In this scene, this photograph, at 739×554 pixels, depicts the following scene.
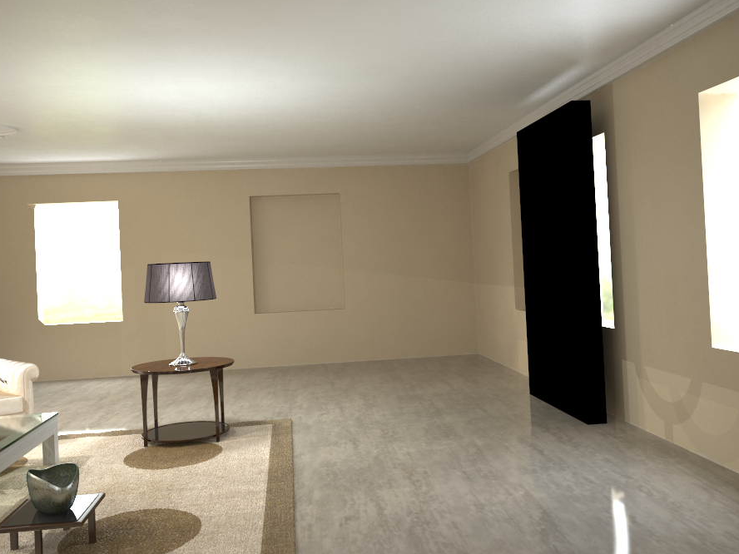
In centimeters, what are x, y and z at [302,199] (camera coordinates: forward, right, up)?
(855, -78, 91)

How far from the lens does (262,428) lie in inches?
203

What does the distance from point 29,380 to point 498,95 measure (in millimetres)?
3935

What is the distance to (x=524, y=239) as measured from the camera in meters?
5.94

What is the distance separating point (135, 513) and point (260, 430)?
166cm

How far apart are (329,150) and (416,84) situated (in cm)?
299

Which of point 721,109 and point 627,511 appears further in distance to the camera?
point 721,109

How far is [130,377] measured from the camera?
810 cm

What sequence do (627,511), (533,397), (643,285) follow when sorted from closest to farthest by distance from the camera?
(627,511) < (643,285) < (533,397)

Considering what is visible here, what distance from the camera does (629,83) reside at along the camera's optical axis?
4.57m

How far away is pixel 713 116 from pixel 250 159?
549 centimetres

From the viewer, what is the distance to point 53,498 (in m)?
2.98

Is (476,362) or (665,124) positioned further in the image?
(476,362)

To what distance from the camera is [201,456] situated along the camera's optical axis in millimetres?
4493

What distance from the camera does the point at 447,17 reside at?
3.70m

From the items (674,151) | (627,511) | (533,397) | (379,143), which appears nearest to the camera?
(627,511)

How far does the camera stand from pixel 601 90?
4980 mm

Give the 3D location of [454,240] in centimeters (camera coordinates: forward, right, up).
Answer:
(861, 100, 43)

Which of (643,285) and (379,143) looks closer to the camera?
(643,285)

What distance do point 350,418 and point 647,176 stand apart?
8.66ft

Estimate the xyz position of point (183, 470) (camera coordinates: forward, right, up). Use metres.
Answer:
(4.20, -1.05, -1.09)

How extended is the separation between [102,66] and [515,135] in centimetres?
378

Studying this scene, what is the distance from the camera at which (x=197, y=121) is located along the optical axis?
607 centimetres
